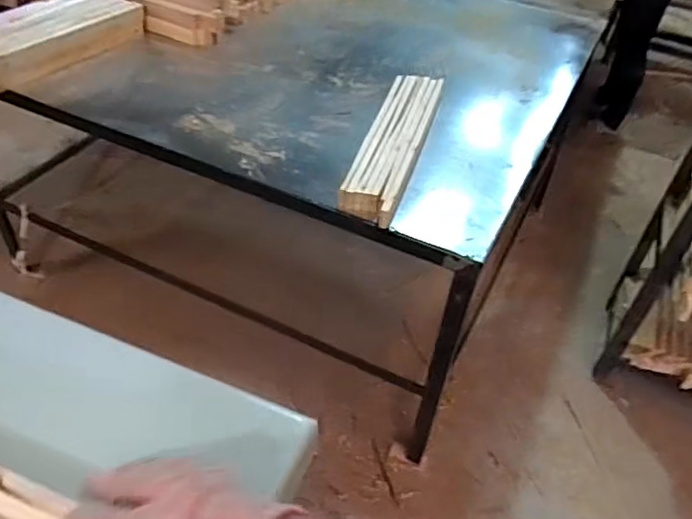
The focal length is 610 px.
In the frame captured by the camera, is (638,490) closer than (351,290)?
Yes

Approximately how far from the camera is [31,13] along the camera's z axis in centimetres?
148.6

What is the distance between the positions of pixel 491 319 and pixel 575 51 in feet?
2.948

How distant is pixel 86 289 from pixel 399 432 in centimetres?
103.8

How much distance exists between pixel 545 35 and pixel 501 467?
1.375 m

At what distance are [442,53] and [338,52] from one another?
28.7 centimetres

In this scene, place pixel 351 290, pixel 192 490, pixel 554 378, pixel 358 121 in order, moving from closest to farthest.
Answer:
pixel 192 490
pixel 358 121
pixel 554 378
pixel 351 290

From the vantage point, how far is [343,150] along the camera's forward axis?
128.1 cm

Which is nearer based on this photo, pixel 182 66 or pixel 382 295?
pixel 182 66

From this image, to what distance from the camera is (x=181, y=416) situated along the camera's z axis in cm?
57.2

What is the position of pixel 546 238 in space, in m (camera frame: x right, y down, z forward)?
(0.667, -0.071, 2.043)

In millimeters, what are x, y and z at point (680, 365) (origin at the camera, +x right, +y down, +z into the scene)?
(869, 275, 1592)

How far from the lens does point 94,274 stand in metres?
1.880

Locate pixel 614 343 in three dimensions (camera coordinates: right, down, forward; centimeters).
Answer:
(72.7, 22.9, 166.2)

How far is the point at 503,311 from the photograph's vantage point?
1.903m

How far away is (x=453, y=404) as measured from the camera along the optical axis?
160.7cm

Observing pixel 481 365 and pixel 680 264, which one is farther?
pixel 481 365

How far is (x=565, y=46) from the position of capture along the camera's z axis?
6.510ft

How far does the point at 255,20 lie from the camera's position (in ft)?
5.638

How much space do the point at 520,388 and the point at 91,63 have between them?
4.461 feet

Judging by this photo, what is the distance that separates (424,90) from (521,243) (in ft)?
2.860

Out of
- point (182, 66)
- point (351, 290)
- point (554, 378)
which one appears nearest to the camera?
point (182, 66)

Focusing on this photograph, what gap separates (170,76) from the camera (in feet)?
4.842
